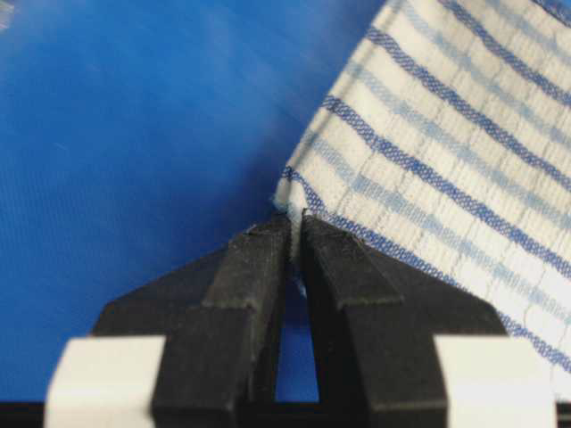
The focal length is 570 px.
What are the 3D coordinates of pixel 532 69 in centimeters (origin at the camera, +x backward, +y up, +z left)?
(-18.6, 4.6, -8.4)

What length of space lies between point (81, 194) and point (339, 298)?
0.329ft

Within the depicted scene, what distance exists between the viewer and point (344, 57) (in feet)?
0.628

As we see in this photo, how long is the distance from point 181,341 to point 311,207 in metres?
0.089

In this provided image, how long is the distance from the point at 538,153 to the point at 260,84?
9.1cm

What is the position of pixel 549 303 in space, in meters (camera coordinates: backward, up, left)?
(-0.167, -0.028, -0.081)

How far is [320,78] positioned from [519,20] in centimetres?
7.0

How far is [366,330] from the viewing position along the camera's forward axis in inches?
3.39

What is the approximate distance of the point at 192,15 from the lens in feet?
0.625

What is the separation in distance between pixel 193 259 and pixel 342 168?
0.051m

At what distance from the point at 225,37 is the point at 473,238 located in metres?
0.103

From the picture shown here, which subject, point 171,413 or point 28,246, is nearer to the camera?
point 171,413

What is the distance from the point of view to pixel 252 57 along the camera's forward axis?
18.8cm

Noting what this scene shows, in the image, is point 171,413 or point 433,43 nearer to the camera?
point 171,413

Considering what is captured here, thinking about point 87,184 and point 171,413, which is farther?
point 87,184

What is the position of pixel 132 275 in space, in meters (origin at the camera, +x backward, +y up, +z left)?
(-0.162, -0.019, 0.041)

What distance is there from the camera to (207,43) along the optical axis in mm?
188

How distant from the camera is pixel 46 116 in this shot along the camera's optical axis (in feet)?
0.573

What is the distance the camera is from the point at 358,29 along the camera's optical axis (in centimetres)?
19.5

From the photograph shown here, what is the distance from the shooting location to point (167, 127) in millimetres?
177

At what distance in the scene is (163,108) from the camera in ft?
0.587
